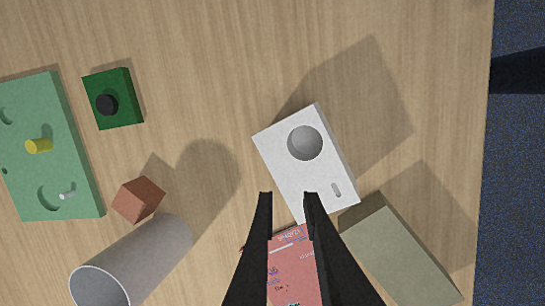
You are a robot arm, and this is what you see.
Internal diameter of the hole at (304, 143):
0.032 metres
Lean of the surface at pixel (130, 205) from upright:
90 deg
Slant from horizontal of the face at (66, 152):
0 deg
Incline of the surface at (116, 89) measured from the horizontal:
0 deg
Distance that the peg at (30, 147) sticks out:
0.021 metres
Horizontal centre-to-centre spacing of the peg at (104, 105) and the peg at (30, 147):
0.131 metres
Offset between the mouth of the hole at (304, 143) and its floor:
0.028 metres
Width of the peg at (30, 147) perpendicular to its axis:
0.020 metres
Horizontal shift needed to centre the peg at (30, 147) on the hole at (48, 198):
0.089 metres
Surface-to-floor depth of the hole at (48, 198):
0.007 metres
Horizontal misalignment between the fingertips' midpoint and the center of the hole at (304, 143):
0.022 metres
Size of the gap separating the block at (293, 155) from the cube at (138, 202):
0.173 metres
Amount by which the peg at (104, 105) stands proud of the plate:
0.008 metres
